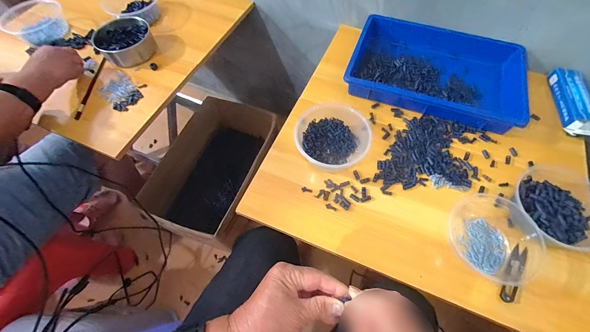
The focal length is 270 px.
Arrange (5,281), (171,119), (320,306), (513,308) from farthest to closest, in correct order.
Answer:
(171,119), (5,281), (513,308), (320,306)

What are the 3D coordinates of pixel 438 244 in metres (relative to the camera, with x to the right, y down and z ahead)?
(0.244, 0.133, 0.456)

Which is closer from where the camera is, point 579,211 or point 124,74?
point 579,211

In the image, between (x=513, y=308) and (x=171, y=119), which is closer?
(x=513, y=308)

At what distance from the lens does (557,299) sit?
42.0 cm

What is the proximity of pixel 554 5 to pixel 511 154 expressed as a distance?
324 mm

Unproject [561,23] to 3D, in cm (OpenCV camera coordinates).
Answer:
(57.5, -30.7, 56.1)

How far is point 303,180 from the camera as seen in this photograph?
525mm

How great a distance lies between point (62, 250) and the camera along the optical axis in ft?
2.43

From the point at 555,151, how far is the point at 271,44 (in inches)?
33.85

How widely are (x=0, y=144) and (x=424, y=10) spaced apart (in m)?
0.99

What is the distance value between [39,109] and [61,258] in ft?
1.28

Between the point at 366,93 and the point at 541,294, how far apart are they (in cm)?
46.9

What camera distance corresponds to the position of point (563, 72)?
0.60 metres

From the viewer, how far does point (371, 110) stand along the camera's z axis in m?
0.61

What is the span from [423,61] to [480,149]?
0.26m

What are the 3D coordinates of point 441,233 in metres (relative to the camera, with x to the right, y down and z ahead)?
(0.254, 0.116, 0.464)

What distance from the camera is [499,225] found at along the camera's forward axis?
0.47 m

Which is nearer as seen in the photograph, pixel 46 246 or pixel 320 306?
pixel 320 306

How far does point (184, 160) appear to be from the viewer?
3.402 ft

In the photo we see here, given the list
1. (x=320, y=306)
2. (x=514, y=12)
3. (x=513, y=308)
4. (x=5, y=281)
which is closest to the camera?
(x=320, y=306)

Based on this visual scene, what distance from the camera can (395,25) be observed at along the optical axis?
0.69 m

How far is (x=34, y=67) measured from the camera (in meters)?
0.60
